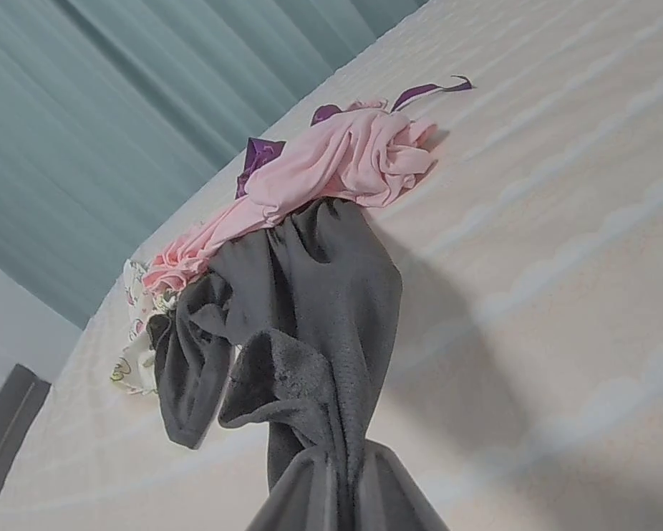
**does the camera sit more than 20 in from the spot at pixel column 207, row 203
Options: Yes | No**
Yes

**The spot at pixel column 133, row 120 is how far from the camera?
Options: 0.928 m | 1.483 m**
1.483 m

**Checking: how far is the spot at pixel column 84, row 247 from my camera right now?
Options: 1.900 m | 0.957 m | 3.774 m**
1.900 m

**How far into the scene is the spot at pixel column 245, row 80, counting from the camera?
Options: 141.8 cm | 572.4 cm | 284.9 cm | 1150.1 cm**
141.8 cm

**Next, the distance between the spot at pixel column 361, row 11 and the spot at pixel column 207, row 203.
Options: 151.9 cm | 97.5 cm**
97.5 cm

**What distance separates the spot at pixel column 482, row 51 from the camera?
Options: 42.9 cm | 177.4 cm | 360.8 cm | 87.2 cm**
42.9 cm

